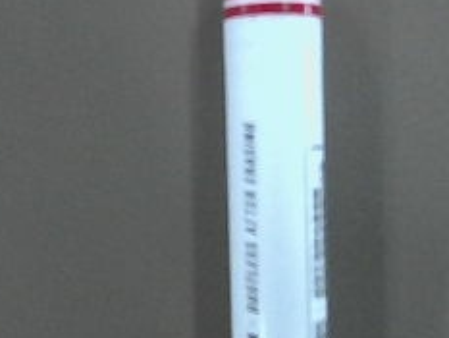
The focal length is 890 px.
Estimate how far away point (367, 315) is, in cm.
15.2
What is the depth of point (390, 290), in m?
0.153
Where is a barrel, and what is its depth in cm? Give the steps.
Location: (276, 271)
Edges: (230, 270), (326, 268)
Apparent span = √((326 - 230)² + (270 - 268)²) = 96 px
Physical span ≈ 1.5 cm
Distance = focal length × physical span / apparent span = 890 × 1.5 / 96 = 13.9 cm
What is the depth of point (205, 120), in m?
0.152
